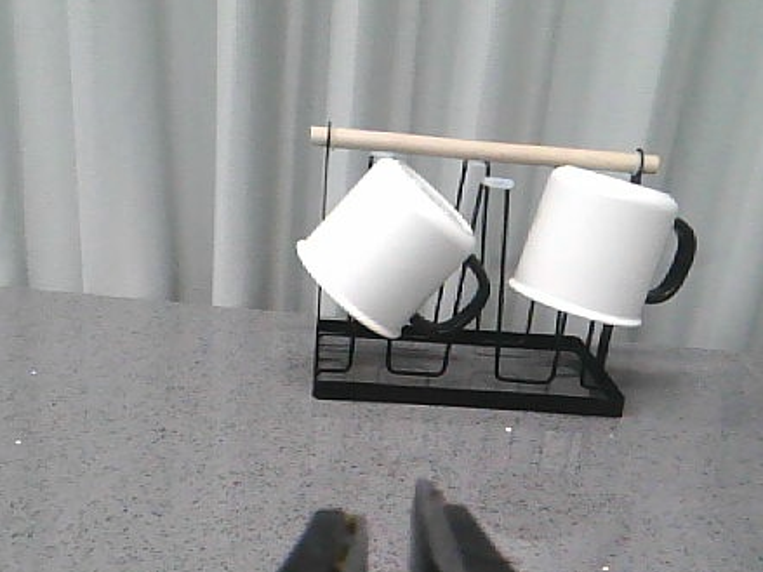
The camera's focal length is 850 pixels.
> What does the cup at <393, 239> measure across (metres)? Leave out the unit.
0.124
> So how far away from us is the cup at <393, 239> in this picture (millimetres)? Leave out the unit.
536
